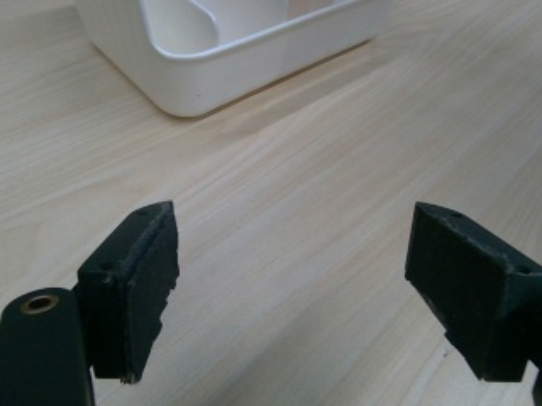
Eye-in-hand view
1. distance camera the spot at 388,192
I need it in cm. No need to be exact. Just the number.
22
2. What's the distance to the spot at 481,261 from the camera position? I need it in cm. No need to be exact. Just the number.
8
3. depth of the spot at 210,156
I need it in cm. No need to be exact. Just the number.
22
